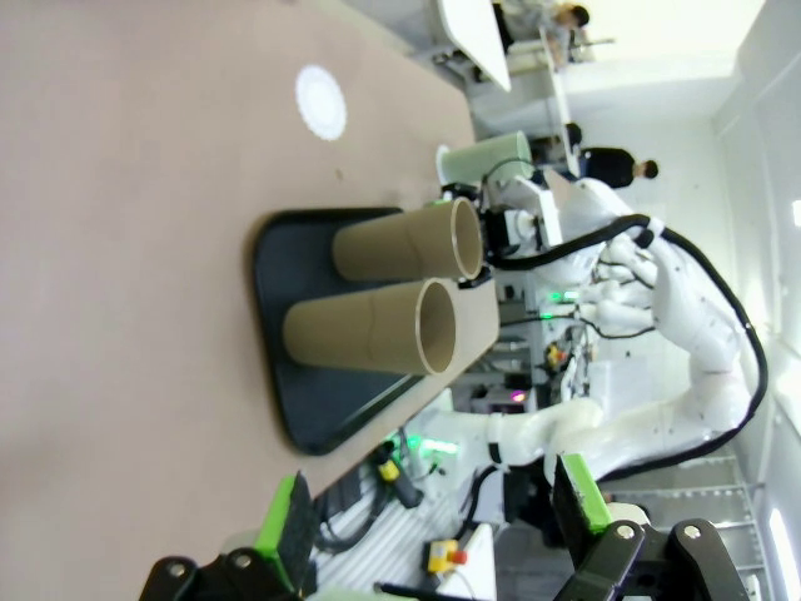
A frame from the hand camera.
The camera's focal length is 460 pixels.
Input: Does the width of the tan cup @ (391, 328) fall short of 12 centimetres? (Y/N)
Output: Y
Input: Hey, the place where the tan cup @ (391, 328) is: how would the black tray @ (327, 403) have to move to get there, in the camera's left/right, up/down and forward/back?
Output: 7.6 centimetres to the right; 9.1 centimetres up; 13.2 centimetres back
